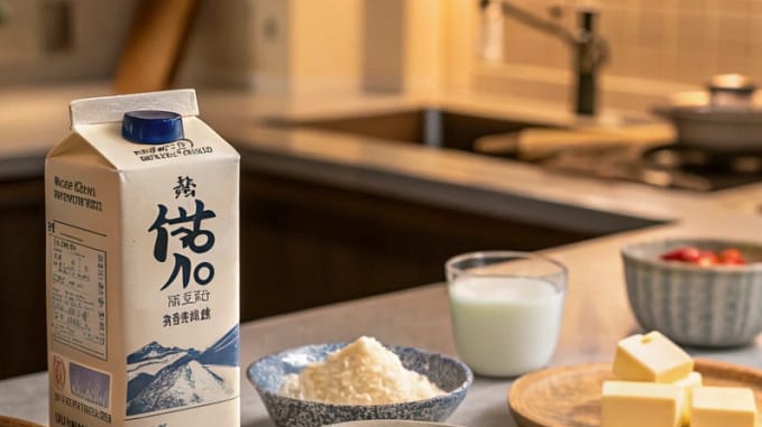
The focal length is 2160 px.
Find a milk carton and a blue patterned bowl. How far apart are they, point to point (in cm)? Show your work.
Milk carton: at (143, 304), depth ≈ 123.4 cm
Blue patterned bowl: at (333, 414), depth ≈ 135.0 cm
Difference across the image ≈ 12.7 cm
Depth difference = 135.0 - 123.4 = 11.6 cm
Distance = sqrt(difference across the image^2 + depth difference^2) = sqrt(12.7^2 + 11.6^2) = 17.2 cm
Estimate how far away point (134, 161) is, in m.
1.22
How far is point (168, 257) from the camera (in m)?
1.24
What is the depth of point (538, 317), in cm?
155.8
